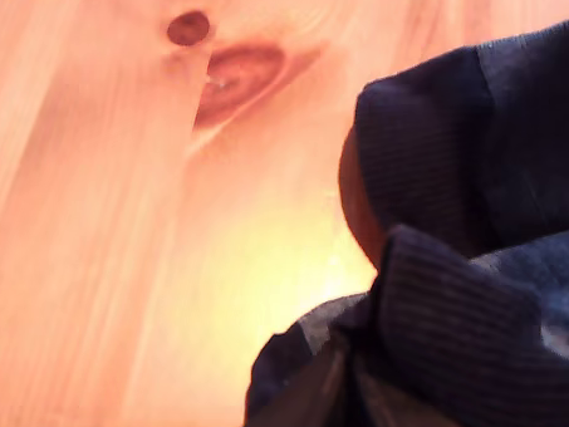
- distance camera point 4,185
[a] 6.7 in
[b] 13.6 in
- a
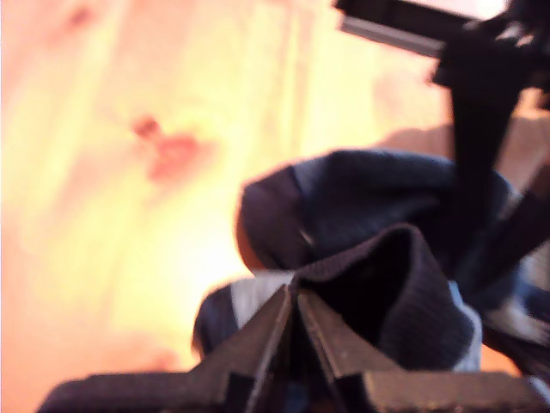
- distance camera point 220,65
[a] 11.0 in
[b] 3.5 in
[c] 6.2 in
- a
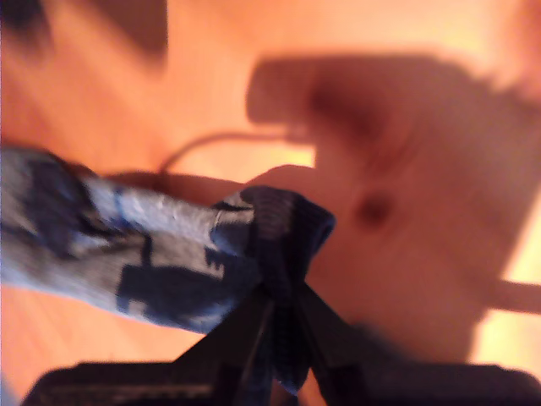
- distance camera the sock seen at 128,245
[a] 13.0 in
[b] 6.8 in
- b
